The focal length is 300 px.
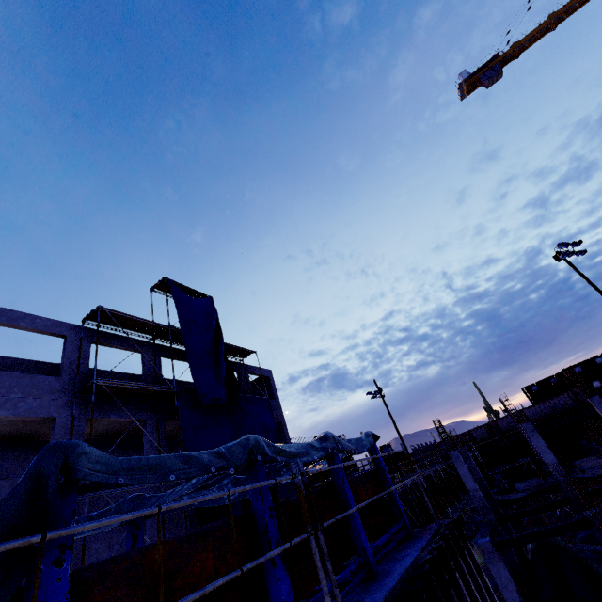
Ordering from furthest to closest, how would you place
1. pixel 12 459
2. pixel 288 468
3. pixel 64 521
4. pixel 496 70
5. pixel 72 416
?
pixel 496 70 → pixel 12 459 → pixel 72 416 → pixel 288 468 → pixel 64 521

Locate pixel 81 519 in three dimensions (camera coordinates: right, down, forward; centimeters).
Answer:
(-257, 256, 353)

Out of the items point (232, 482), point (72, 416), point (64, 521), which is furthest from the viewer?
point (72, 416)

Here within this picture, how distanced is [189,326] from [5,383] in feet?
28.6

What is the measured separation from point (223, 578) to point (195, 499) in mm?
520

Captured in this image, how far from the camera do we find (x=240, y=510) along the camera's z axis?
17.4ft

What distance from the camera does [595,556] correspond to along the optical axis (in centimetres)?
1980

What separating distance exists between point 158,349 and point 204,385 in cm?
412

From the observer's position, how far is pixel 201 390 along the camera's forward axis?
54.9 feet

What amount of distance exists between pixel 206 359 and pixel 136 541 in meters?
15.4

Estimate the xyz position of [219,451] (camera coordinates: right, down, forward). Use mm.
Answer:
(-803, 1481, 2971)

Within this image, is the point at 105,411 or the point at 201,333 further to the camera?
the point at 201,333

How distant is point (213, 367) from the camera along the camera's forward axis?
61.6 feet

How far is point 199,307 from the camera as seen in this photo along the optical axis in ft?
68.8

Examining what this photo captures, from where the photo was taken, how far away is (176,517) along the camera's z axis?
18141 millimetres

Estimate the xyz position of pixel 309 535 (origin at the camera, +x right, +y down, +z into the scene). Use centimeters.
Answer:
(9, 224, 287)

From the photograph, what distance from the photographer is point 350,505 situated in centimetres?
427

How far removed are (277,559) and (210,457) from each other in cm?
114

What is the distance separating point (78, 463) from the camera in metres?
1.92

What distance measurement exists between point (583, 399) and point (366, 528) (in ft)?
177

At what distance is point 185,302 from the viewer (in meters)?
20.1

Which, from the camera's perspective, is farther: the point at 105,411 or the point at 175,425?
the point at 175,425
